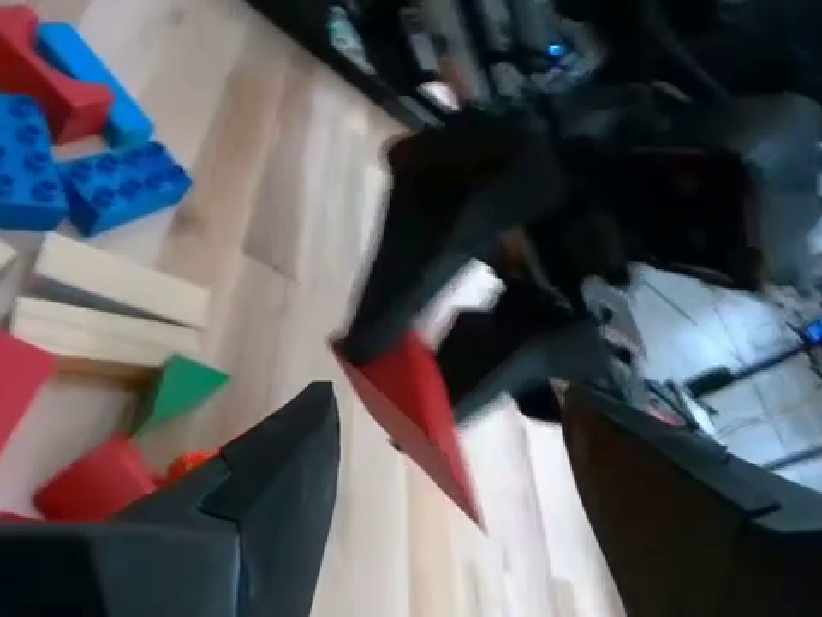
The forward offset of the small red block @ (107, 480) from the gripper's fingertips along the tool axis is 73 millimeters.
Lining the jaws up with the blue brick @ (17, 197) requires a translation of 176 millimeters left and 18 millimeters up.
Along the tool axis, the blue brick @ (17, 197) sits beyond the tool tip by 141 millimeters.
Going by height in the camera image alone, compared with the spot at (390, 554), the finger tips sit higher.
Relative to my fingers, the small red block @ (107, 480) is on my left.
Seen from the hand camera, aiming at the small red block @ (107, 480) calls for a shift down.
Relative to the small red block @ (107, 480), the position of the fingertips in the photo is higher.
